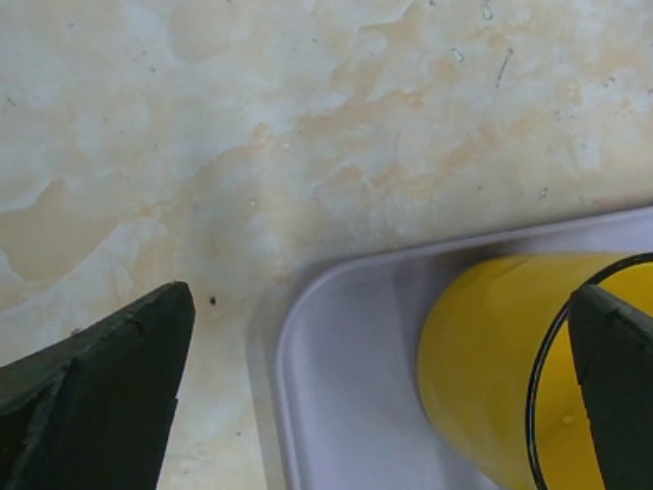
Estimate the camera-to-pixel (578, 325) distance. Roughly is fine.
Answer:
14 cm
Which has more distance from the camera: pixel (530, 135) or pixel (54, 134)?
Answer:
pixel (530, 135)
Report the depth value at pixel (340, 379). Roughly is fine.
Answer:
24 cm
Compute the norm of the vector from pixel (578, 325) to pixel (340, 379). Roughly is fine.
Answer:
12 cm
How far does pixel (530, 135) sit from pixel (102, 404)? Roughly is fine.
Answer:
21 cm
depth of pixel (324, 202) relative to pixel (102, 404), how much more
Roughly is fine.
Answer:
13 cm
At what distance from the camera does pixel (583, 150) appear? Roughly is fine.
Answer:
27 cm
